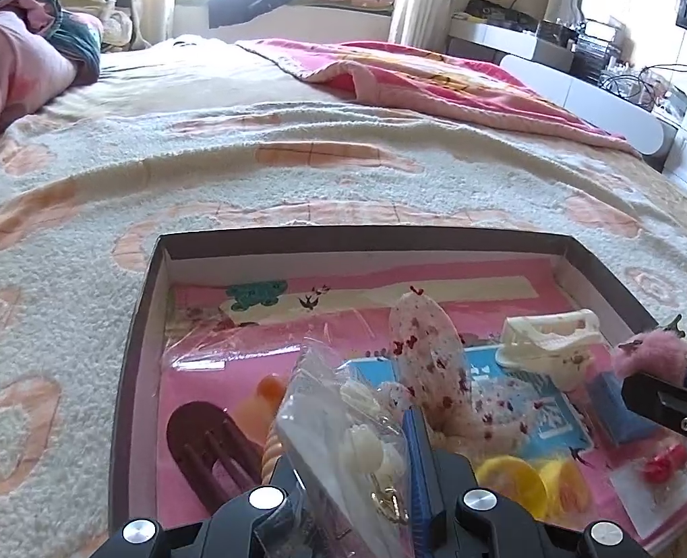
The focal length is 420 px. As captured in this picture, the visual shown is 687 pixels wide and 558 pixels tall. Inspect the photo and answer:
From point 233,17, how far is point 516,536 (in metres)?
2.720

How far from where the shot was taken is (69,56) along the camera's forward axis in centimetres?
71.2

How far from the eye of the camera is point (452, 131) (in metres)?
0.524

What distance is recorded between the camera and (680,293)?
325 mm

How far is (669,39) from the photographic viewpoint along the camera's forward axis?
1313mm

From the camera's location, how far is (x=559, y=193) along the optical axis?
468 millimetres

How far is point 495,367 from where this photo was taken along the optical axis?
0.218 m

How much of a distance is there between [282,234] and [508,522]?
0.208 metres

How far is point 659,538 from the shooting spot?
0.126 m

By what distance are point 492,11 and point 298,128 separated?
271.3 cm

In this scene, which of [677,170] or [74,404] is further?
[677,170]

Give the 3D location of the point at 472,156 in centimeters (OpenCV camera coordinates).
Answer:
(16.6, -16.4, 51.4)

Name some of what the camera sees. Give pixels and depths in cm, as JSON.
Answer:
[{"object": "tray", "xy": [132, 356], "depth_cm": 15.6}]

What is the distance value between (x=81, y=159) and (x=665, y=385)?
0.546 meters

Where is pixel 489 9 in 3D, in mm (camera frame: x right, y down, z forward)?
(956, -1901, 2316)

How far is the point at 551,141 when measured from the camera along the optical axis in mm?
705

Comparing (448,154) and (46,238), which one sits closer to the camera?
(46,238)

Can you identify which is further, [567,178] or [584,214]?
[567,178]
